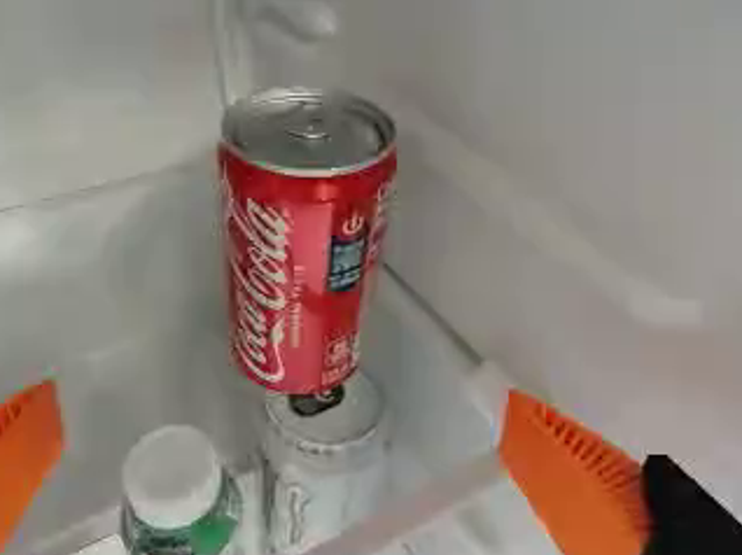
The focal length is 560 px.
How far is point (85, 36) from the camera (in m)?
0.30
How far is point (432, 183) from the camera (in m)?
0.23
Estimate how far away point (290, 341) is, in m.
0.20
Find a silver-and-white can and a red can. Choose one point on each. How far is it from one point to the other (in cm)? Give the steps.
Silver-and-white can: pixel (325, 441), depth ≈ 22.7 cm
Red can: pixel (304, 155), depth ≈ 15.9 cm
Gap across the image ≈ 10.2 cm
Depth gap = 22.7 - 15.9 = 6.8 cm
Straight-line distance = √(gap across the image² + depth gap²) = √(10.2² + 6.8²) = 12.3 cm
